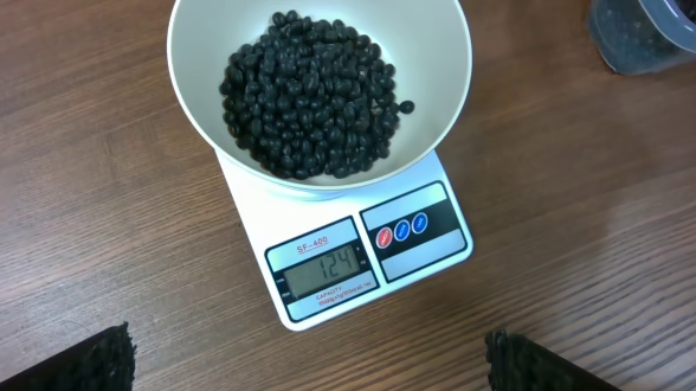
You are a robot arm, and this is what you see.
What lateral offset separates the scale seen at (x=349, y=243) from the gripper's fingertips? Tell me briefly. 0.020 m to the right, approximately.
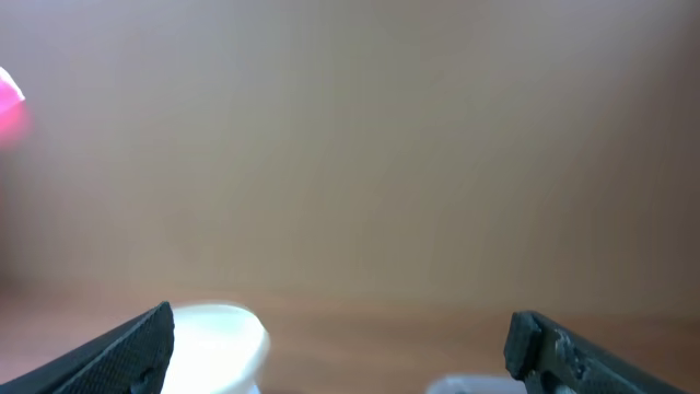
What lateral offset separates the white bowl seen at (x=222, y=340) from the gripper's fingertips? Tell me briefly. 0.152 m to the left, approximately.
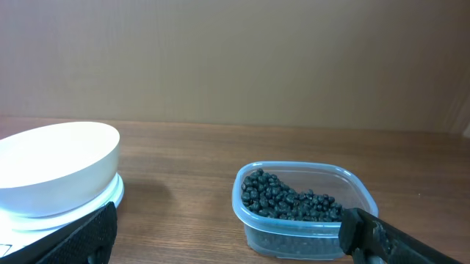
What lateral offset separates the scale seen at (x=23, y=230) from the gripper's fingertips? Tell me briefly. 0.248 m to the left, approximately.
